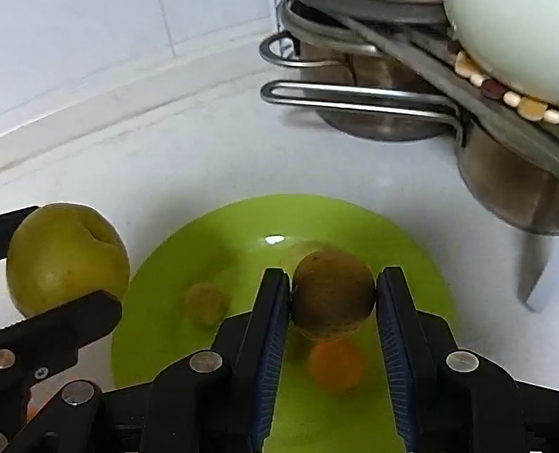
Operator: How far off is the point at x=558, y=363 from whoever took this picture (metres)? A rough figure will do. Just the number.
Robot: 0.23
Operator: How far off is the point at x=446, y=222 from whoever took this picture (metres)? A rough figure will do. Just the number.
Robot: 0.32
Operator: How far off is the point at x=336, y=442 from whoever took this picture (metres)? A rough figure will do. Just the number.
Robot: 0.22
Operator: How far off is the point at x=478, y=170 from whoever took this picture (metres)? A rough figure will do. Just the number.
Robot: 0.31
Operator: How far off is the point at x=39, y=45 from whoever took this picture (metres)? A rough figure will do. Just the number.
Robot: 0.39
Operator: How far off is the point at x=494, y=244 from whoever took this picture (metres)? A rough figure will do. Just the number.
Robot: 0.30
